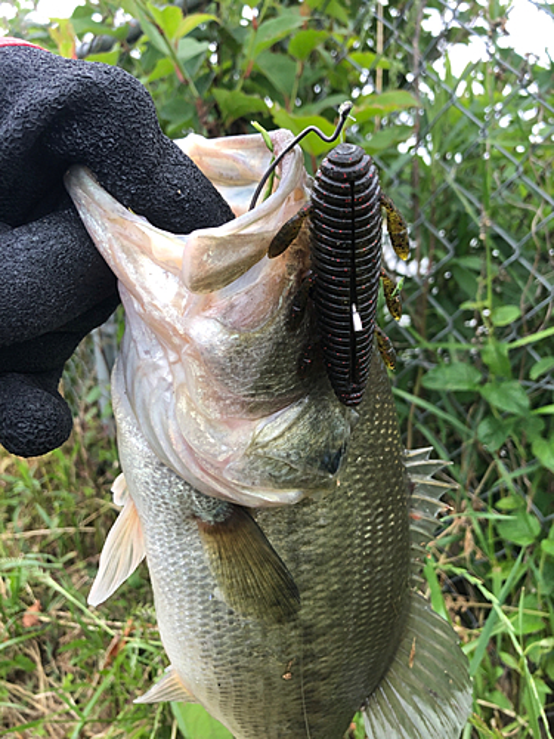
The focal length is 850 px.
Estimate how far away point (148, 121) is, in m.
0.278
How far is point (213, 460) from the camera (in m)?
0.299
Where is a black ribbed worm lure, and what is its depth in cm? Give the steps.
Pixel: (346, 260)
Edges: (340, 110), (358, 402)
Size in pixels = √((358 - 340)² + (402 - 110)²) = 293 px
Physical size ≈ 8.7 cm
Depth = focal length × physical size / size in pixels = 850 × 8.7 / 293 = 25.2 cm
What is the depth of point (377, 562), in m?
0.347
